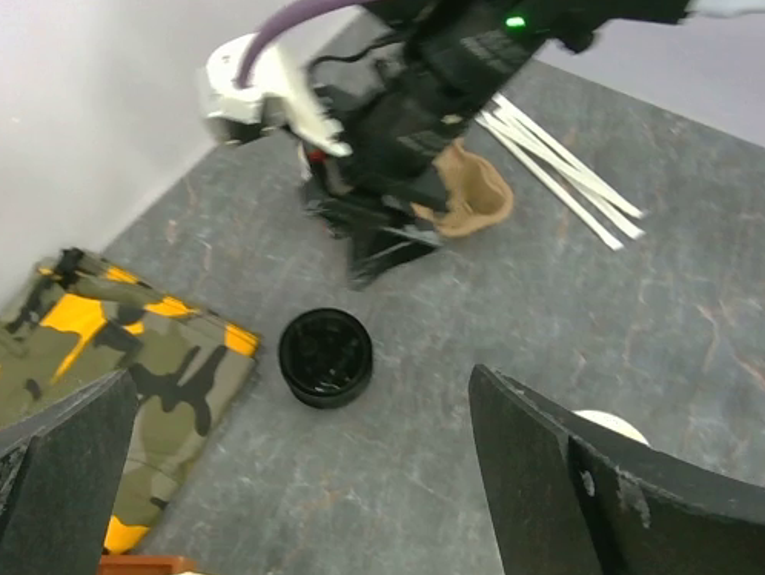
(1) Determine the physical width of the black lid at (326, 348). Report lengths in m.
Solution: 0.087 m.
